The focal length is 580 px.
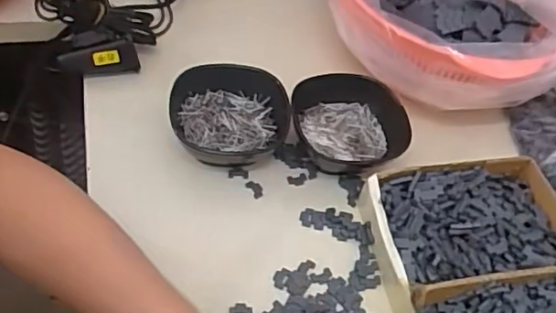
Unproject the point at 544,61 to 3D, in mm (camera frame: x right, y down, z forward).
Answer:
(237, -84, 516)

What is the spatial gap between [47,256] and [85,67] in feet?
0.818

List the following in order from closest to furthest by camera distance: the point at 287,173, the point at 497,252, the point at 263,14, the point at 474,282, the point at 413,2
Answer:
the point at 474,282
the point at 497,252
the point at 287,173
the point at 413,2
the point at 263,14

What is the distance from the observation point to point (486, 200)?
0.510 m

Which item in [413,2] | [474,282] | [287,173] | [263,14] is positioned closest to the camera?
[474,282]

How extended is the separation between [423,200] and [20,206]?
0.318m

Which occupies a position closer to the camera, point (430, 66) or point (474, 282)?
point (474, 282)

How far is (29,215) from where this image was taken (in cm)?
37.1

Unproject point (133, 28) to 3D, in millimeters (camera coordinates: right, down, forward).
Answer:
(-147, -130, 583)

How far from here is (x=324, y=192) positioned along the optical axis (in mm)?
530

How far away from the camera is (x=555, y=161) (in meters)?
0.560

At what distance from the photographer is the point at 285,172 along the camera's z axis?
0.540 m

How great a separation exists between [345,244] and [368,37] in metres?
0.198

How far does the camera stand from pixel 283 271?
47.6cm

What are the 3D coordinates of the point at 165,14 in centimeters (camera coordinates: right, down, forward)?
(-12.7, -15.9, 64.1)

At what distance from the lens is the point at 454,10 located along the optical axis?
59.1cm

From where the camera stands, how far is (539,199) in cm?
52.7

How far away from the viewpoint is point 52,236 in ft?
1.209

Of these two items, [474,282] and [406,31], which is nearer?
[474,282]

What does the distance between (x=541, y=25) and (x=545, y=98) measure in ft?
0.268

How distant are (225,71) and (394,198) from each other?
0.200 m

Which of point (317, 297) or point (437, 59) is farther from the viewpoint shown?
point (437, 59)

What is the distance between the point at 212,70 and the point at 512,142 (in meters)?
0.324
